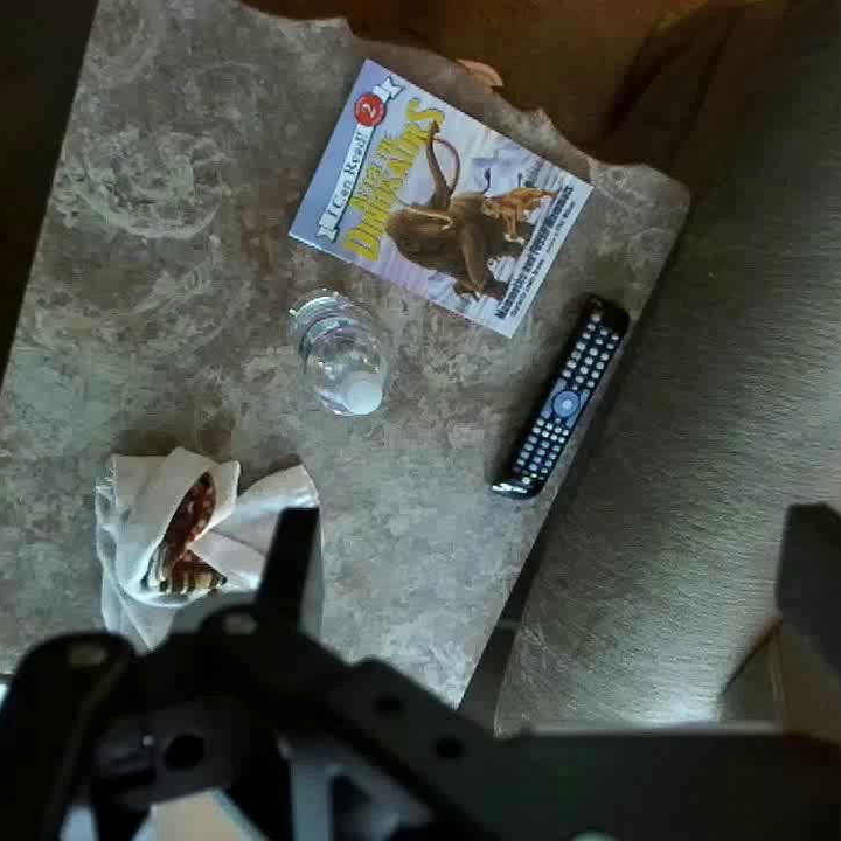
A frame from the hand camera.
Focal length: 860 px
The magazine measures one hundred fifty-two millimetres across.
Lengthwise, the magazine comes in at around two hundred twenty-seven millimetres.
